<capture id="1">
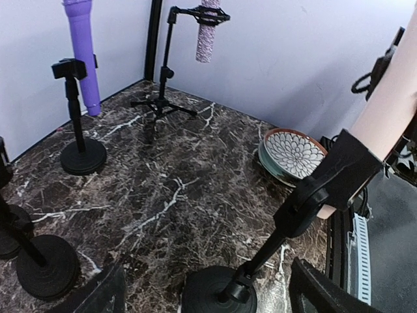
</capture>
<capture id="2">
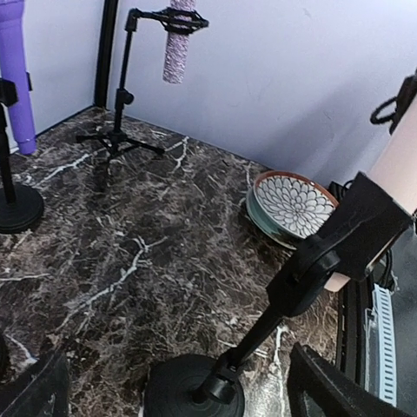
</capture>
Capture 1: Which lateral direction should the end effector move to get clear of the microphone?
Right
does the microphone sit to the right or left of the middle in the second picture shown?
Left
